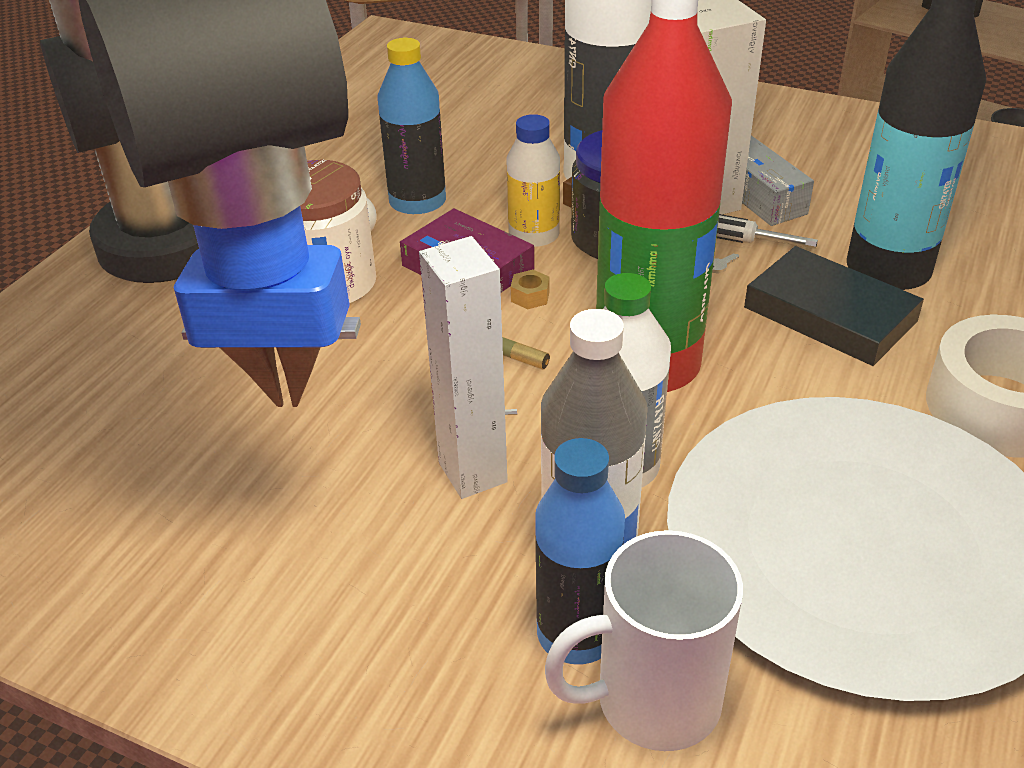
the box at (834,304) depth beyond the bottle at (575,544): 0.303 m
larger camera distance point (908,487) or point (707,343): point (707,343)
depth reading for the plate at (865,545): 0.751 m
